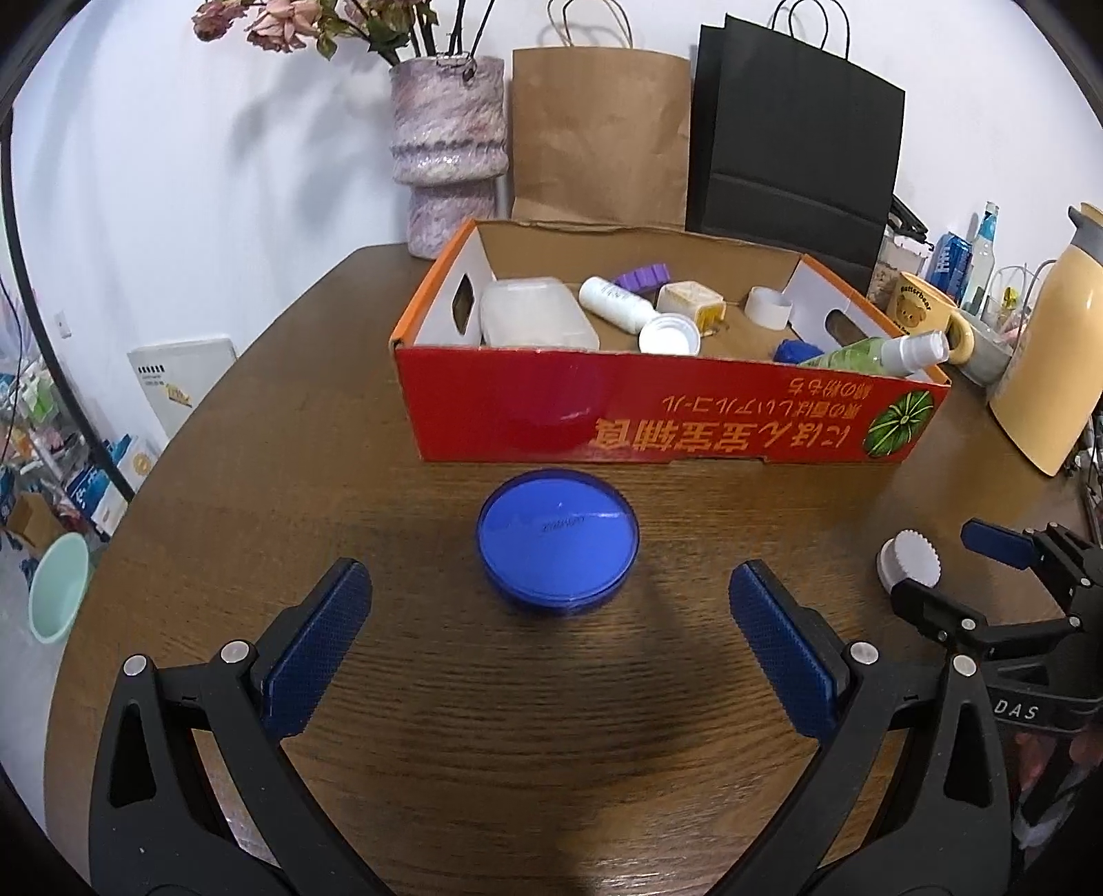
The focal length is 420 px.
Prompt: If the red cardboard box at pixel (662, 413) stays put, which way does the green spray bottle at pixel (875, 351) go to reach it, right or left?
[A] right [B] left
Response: B

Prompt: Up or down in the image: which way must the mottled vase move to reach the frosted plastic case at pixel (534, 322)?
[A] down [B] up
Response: A

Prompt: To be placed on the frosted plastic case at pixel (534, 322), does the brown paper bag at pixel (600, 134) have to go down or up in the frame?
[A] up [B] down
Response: B

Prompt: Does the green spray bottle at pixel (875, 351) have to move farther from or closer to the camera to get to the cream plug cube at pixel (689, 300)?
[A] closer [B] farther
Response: B

